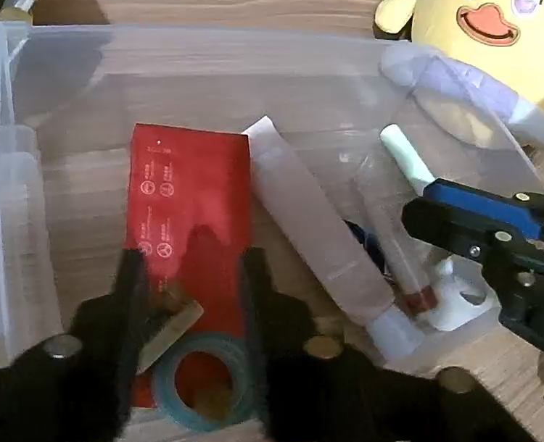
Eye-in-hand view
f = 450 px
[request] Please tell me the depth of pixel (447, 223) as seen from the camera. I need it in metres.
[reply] 0.175 m.
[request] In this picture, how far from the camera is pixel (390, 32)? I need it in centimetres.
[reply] 35.0 cm.
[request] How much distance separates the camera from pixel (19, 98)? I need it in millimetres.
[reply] 169 mm.
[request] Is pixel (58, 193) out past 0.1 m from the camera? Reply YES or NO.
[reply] YES.
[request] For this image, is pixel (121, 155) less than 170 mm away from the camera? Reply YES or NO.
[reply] NO.
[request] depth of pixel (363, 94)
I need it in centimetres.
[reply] 27.0 cm.
